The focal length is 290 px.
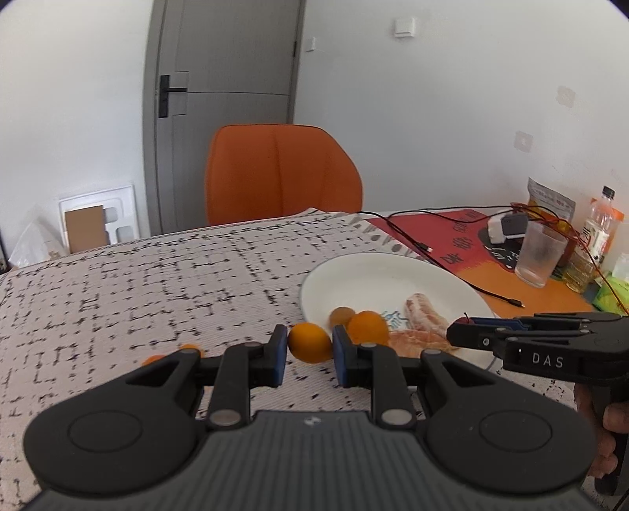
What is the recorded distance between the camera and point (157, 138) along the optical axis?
1293 millimetres

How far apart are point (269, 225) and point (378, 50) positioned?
3.339ft

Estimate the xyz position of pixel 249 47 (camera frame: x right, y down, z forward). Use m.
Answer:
(-0.348, -1.206, 1.289)

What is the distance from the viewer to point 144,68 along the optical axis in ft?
3.493

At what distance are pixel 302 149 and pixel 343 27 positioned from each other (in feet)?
2.928

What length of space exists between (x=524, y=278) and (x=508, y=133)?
496mm

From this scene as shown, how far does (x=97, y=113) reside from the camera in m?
1.044

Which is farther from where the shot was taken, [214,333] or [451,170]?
[451,170]

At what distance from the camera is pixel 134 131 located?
121.0 cm

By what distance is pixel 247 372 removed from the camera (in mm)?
81

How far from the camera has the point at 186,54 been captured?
114.1cm

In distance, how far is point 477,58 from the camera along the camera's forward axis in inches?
25.26

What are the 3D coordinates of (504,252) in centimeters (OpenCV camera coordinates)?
(41.6, -2.2, 53.3)

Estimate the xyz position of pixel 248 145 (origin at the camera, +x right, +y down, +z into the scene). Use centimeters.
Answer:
(-16.5, -30.2, 70.3)

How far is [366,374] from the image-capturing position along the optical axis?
95mm

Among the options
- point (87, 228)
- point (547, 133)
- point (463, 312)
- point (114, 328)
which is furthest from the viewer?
point (87, 228)

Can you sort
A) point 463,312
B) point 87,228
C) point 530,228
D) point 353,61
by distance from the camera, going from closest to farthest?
point 463,312 < point 530,228 < point 353,61 < point 87,228

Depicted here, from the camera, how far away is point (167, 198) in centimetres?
147.3

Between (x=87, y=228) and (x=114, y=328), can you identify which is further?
(x=87, y=228)

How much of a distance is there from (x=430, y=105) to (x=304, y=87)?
0.898 metres

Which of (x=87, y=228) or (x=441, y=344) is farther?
(x=87, y=228)

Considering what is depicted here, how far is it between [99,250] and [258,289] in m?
0.275

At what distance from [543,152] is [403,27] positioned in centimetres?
70.4
